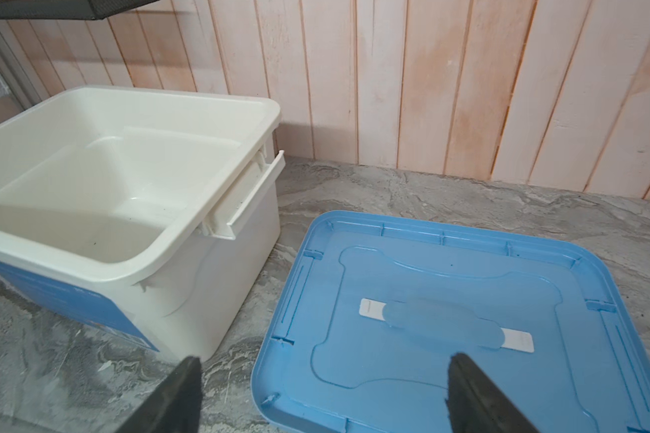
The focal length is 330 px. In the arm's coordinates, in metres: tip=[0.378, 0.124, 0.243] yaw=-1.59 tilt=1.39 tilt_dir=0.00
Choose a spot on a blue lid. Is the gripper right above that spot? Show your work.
Blue lid: at (437, 329)
Where the gripper would land: below the image
Error right in the image ≈ 0.095 m
Error up in the image ≈ 0.136 m
Image right, in the arm's axes = (cos(yaw), sin(yaw)) = (cos(-1.59), sin(-1.59)) = (-0.019, -1.000)
Image up, in the arm's axes = (-sin(yaw), cos(yaw)) = (1.000, -0.019)
Move = error right × image right + error up × image up = 0.095 × (-0.019, -1.000) + 0.136 × (1.000, -0.019) = (0.134, -0.098) m
Target = tip + move = (0.378, 0.124) + (0.134, -0.098) = (0.512, 0.026) m
Distance to move = √(0.134² + (-0.098)²) = 0.166 m
Lined up (within 0.02 m)? 0.166 ≥ 0.02, so no
